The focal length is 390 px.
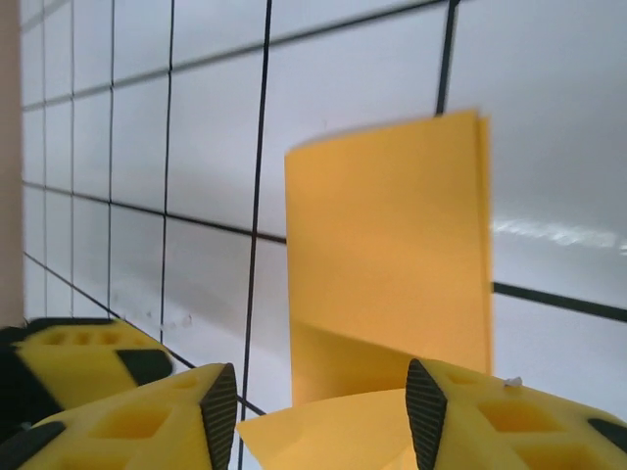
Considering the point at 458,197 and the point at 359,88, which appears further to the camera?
the point at 359,88

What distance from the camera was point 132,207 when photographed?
0.315 m

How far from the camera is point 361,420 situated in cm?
16.2

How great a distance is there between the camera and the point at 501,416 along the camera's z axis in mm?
71

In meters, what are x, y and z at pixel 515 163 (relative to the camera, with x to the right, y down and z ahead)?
(0.067, -0.025, 0.126)

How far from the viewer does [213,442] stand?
3.19 inches

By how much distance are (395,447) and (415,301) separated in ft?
0.208

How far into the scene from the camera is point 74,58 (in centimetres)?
38.6

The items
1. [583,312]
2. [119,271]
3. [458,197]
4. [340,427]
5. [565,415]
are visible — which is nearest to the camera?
[565,415]

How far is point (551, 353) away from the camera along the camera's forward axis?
12.2 centimetres

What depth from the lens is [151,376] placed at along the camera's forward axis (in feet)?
0.588

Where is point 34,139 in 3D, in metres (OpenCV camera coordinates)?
(-0.359, -0.128, 0.493)

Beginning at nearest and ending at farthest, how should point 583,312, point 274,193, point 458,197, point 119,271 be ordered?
1. point 583,312
2. point 458,197
3. point 274,193
4. point 119,271

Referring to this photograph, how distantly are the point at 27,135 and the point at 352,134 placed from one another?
1.758 feet

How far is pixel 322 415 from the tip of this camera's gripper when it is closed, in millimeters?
79

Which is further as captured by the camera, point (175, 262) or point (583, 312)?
point (175, 262)

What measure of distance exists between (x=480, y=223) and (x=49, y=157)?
501 millimetres

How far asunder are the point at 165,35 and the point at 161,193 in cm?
11.0

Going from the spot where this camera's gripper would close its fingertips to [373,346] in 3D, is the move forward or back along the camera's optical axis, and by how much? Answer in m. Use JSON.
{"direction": "forward", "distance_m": 0.073}

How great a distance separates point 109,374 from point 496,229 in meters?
0.173

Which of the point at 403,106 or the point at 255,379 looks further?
the point at 255,379

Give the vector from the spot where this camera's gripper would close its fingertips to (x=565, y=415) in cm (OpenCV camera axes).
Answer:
(4.0, -0.5, -2.9)

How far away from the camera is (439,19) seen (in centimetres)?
14.1

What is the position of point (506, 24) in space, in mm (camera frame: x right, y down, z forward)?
(64, -71, 126)

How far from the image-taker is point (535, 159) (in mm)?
123

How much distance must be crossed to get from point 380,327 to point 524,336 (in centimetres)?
5.6

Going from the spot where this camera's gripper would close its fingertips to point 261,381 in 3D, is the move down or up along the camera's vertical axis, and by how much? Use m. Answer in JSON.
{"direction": "down", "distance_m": 0.046}
